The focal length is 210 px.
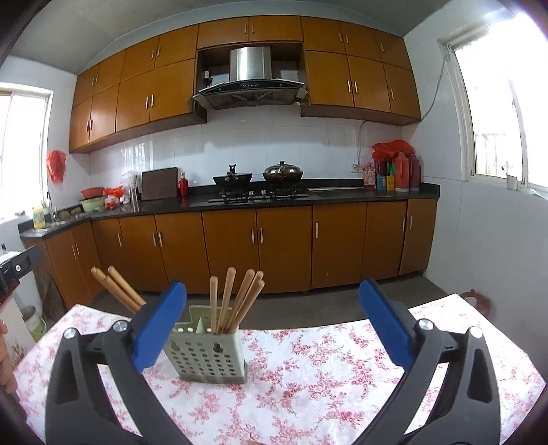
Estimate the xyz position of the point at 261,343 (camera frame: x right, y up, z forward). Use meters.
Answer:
(-0.025, -0.254, 0.393)

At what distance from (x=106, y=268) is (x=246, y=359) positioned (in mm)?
1861

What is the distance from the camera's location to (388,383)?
246 millimetres

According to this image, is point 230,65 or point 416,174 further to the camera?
point 416,174

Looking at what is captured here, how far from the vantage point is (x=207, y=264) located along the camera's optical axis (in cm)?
146.6

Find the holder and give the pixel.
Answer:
[206,353]

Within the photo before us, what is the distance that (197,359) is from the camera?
263 mm

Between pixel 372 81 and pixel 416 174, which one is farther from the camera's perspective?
pixel 416 174

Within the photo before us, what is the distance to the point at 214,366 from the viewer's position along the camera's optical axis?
10.67 inches

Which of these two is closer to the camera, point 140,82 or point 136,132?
point 140,82

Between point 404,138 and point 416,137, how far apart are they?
8.53 inches

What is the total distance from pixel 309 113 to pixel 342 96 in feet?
1.157

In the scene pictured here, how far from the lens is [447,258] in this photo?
128.8cm

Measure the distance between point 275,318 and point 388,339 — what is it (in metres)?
1.403

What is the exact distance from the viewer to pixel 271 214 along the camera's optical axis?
1394 millimetres

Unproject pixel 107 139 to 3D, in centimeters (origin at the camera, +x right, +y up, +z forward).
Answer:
(-161.6, 81.6, 144.7)

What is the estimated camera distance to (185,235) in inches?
55.28

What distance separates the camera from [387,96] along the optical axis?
1.379m
